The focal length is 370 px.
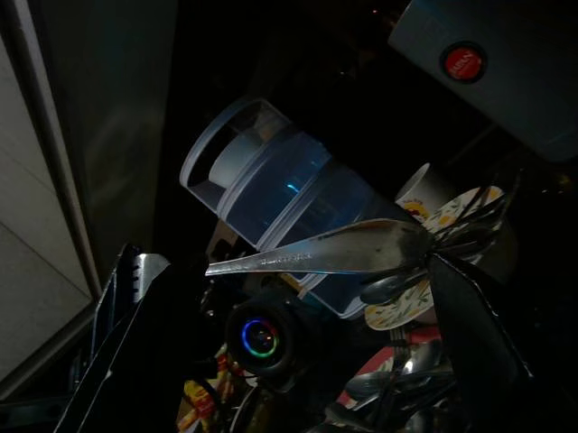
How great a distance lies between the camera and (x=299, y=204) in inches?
24.15

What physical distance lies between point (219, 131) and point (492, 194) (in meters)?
0.490

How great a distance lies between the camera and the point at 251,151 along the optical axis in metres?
0.639

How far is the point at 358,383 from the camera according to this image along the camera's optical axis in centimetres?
37.3

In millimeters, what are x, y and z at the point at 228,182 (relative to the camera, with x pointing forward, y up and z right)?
(654, 46, -106)

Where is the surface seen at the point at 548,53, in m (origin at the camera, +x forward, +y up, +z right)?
(0.348, 0.148, 0.251)

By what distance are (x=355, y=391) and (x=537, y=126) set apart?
1.103ft

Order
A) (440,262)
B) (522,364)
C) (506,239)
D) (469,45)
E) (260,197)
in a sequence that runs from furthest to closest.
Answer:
(260,197), (469,45), (506,239), (440,262), (522,364)

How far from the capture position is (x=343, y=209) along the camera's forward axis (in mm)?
634

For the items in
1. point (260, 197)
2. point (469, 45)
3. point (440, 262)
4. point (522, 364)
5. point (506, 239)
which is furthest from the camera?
point (260, 197)

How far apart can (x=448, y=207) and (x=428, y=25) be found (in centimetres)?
20.3

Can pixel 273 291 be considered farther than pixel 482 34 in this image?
Yes

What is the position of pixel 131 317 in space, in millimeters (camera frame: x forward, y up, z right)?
(73, -22, -32)

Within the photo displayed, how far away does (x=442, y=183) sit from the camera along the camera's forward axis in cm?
57.4

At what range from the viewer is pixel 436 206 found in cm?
57.1

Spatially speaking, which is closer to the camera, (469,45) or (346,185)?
(469,45)

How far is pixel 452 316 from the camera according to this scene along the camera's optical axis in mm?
91

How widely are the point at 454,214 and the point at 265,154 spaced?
1.087 feet

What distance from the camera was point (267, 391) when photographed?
0.703 m

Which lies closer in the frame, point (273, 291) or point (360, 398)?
point (360, 398)

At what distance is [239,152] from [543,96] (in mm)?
442

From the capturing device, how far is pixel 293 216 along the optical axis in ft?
2.027

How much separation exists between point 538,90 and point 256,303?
526 mm
